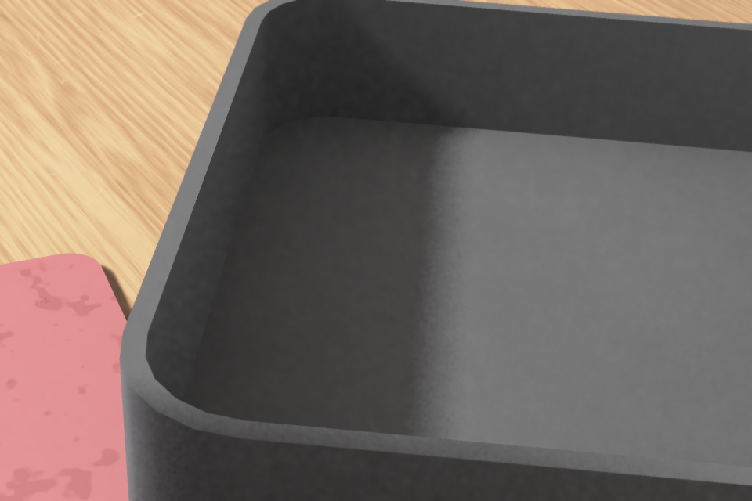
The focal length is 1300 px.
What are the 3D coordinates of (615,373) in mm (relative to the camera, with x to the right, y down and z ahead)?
(54, 28, 296)

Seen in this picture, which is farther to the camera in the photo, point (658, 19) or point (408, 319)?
point (658, 19)

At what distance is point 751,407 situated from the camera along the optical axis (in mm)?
289

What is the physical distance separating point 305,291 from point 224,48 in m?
0.152

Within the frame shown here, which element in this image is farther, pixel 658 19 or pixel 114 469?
pixel 658 19

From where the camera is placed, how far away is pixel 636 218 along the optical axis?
35.3 cm

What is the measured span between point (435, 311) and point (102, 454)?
8.7 centimetres

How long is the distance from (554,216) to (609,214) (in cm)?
1.5

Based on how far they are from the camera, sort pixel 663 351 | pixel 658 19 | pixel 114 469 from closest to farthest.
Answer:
pixel 114 469 < pixel 663 351 < pixel 658 19

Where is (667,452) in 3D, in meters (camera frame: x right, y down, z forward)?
(0.061, 0.043, 0.275)

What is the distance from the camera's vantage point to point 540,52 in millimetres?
376

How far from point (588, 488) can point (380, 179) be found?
16.3cm

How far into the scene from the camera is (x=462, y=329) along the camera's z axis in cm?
30.7

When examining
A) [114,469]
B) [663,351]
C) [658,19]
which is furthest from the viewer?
[658,19]

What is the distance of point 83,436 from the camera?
0.273 meters

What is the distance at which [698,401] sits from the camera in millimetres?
289

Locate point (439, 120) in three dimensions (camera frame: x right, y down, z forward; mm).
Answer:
(19, -39, 391)

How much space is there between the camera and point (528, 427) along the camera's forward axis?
279mm

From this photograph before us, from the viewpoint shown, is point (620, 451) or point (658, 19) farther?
point (658, 19)

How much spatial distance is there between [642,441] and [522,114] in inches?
5.42

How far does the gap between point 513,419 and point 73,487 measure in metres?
0.093

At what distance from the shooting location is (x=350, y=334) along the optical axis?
0.302m

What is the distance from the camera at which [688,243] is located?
0.344 metres
